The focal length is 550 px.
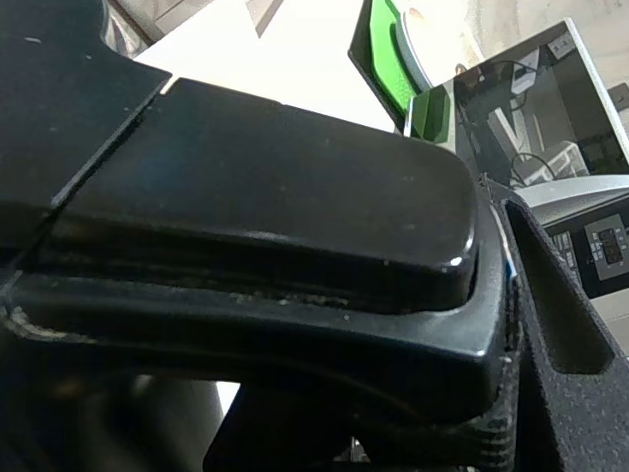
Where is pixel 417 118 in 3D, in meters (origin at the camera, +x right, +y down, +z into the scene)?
(0.158, -0.179, 0.831)

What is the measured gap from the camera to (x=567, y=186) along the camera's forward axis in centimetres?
49.0

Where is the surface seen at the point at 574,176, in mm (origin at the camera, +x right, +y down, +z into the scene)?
(249, -56, 503)

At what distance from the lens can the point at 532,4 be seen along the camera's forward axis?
1.39 meters

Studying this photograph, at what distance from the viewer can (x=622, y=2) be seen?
4.369 ft

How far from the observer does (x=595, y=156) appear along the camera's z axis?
0.50 metres

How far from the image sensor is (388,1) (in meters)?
0.99

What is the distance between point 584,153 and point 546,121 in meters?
0.09

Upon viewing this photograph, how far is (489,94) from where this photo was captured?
722mm

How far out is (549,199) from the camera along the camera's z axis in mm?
490

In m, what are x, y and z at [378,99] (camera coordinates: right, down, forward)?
(0.104, -0.219, 0.881)

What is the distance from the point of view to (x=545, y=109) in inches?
23.96

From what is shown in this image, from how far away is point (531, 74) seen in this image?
681 millimetres
